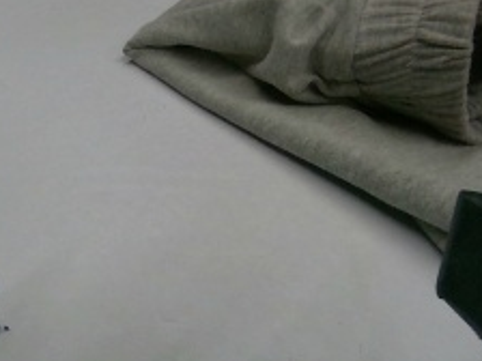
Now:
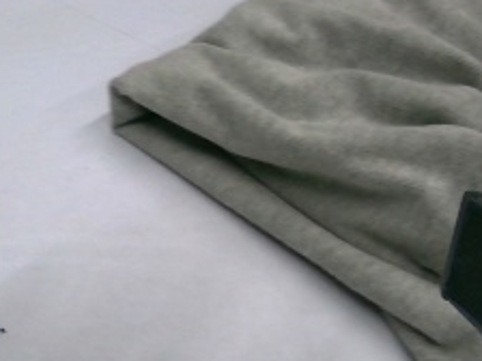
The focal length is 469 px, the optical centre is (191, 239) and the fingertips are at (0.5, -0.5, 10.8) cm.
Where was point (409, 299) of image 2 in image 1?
[446, 208]
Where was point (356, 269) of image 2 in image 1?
[395, 186]
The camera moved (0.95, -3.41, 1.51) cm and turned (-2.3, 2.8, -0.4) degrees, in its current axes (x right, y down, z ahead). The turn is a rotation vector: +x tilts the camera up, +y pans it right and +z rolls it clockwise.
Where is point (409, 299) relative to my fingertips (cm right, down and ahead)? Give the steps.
In image 1: (446, 208)
Lens distortion: small
With the camera's turn undone = (446, 208) rotated by (2.3, -2.8, 0.4) degrees = (418, 192)
Disparity in y = 192 − 299 = -107 px
Pixels from centre = 192 − 239 = -47 px
Depth = (focal length × move down − pixels from centre × move ahead) / disparity = (469 × (-3.41) − (-47) × 1.51) / (-107) = (-1599.29 − (-70.97)) / (-107) = -1528.32 / (-107) = 14.3 cm
Right of the camera = (x − centre x) × depth / focal length = (409 − 191) × 14.3 / 469 = 6.6 cm
Down from the camera = (y − centre y) × depth / focal length = (299 − 239) × 14.3 / 469 = 1.8 cm
Offset = (right, down, depth) − fingertips = (6.6, 1.8, 14.3) − (0.5, -0.5, 10.8) = (6.1, 2.3, 3.5) cm
Would the fingertips close on that exact spot? no
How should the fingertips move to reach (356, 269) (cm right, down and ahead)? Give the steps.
In image 1: (395, 186)
Lens distortion: small
With the camera's turn undone = (395, 186) rotated by (2.3, -2.8, 0.4) degrees = (370, 169)
Disparity in y = 169 − 269 = -100 px
Pixels from centre = 169 − 239 = -70 px
Depth = (focal length × move down − pixels from centre × move ahead) / disparity = (469 × (-3.41) − (-70) × 1.51) / (-100) = (-1599.29 − (-105.7)) / (-100) = -1493.59 / (-100) = 14.9 cm
Right of the camera = (x − centre x) × depth / focal length = (356 − 191) × 14.9 / 469 = 5.2 cm
Down from the camera = (y − centre y) × depth / focal length = (269 − 239) × 14.9 / 469 = 1.0 cm
Offset = (right, down, depth) − fingertips = (5.2, 1.0, 14.9) − (0.5, -0.5, 10.8) = (4.7, 1.5, 4.1) cm
Would the fingertips close on that exact spot? no
